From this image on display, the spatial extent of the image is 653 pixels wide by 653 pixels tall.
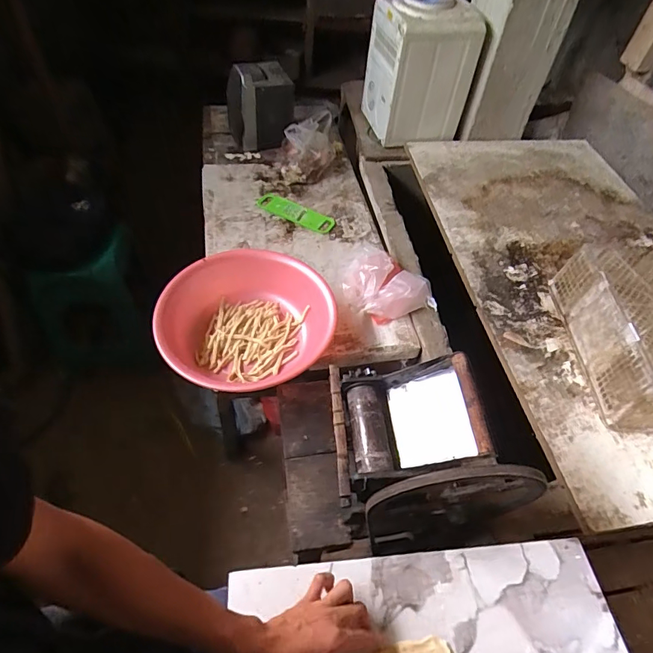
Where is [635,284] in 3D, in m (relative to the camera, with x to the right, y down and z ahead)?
(0.749, -0.101, 1.053)

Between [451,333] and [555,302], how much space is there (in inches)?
11.48

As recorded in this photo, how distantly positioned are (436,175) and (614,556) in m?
1.236

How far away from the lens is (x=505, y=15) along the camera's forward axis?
1.431 meters

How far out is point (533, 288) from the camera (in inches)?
49.07

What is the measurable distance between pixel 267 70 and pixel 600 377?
1.517 metres

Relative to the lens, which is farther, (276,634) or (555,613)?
(555,613)

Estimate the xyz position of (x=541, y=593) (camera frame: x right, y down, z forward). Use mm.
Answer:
(287, 356, 581)

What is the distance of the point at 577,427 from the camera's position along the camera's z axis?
3.203 feet

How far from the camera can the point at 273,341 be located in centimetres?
109.1

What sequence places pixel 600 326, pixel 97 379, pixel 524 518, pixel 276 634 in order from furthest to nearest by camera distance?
1. pixel 97 379
2. pixel 600 326
3. pixel 524 518
4. pixel 276 634

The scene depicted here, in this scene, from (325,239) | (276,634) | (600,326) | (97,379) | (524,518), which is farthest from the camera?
(97,379)

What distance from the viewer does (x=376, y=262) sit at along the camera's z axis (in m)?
1.244

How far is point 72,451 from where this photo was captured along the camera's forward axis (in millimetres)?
1472

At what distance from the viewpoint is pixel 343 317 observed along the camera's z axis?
115.4 centimetres

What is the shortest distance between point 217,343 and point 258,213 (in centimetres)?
54.8

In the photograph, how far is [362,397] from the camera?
29.12 inches

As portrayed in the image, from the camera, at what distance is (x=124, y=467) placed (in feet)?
4.895

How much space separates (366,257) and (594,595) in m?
0.920

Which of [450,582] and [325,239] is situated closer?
[450,582]

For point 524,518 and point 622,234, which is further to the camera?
point 622,234

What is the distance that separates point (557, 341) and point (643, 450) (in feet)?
0.998

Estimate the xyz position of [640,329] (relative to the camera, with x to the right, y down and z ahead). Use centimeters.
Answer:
(68.7, 0.6, 95.0)
